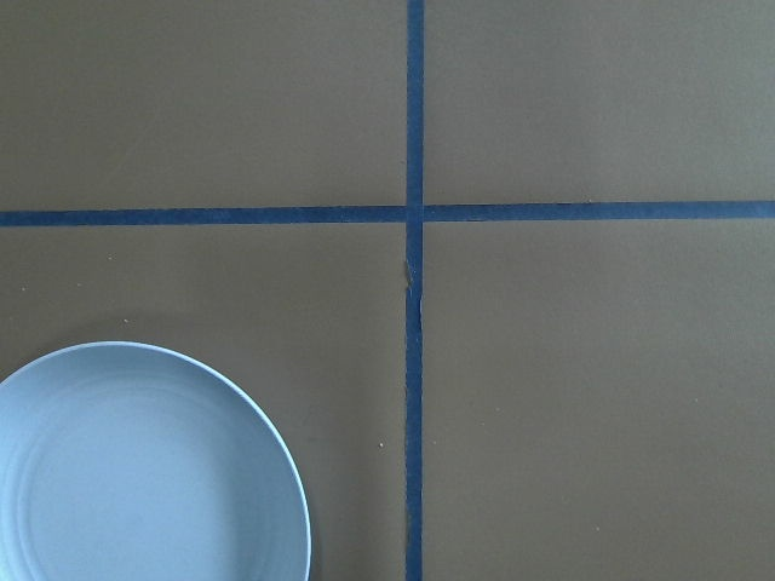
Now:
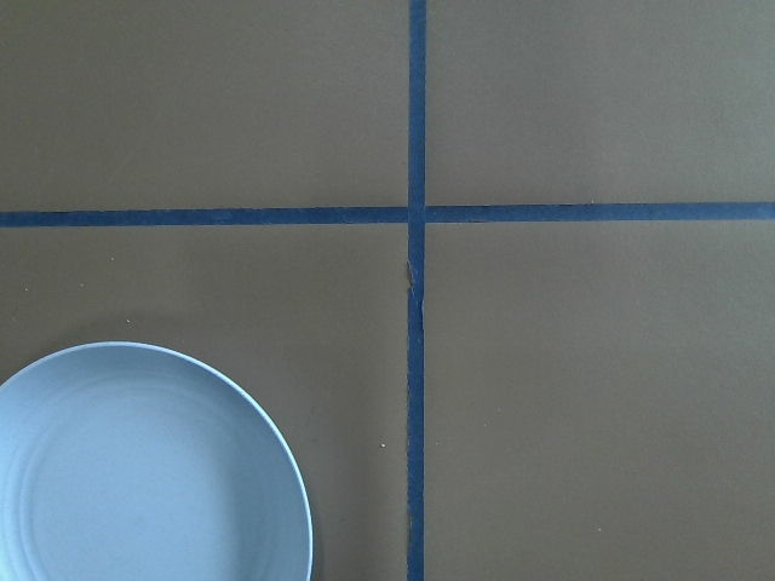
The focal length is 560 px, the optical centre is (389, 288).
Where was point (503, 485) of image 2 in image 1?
[501, 485]
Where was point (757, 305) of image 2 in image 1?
[756, 304]
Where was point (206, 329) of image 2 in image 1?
[204, 329]
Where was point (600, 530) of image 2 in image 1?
[598, 529]
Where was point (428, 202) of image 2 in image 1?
[426, 201]
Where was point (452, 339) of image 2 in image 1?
[450, 338]
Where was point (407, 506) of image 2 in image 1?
[405, 505]
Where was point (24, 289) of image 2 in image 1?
[22, 289]
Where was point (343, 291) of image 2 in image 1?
[341, 290]
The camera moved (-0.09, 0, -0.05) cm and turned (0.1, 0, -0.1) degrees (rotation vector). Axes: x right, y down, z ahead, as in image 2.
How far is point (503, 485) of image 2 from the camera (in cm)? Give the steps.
In image 1: (501, 485)
Lens distortion: small
With the camera's turn undone = (501, 485) rotated by (-0.1, 0, 0.1) degrees = (501, 486)
Disparity in x = 501 - 503 = -2 px, too small to triangulate
Estimated depth ≈ 34.4 cm
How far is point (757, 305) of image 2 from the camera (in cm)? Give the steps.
In image 1: (756, 304)
Lens distortion: small
With the camera's turn undone = (756, 304) rotated by (-0.1, 0, 0.1) degrees = (756, 306)
Disparity in x = 756 - 757 = -1 px, too small to triangulate
Estimated depth ≈ 33.4 cm
